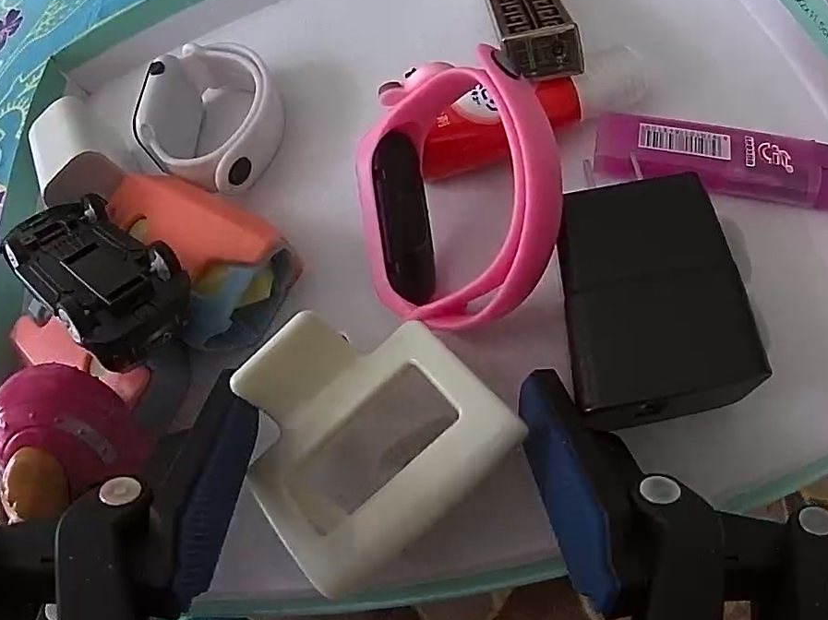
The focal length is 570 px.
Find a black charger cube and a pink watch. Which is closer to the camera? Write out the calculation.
Black charger cube: pixel (661, 325), depth ≈ 10.2 cm
Pink watch: pixel (389, 154), depth ≈ 13.8 cm
Compare the depths: 10.2 < 13.8
Closer: black charger cube
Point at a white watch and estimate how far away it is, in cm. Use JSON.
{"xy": [174, 91], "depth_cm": 18.5}
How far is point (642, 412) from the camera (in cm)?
10.4
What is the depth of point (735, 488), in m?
0.106
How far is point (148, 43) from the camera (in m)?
0.235
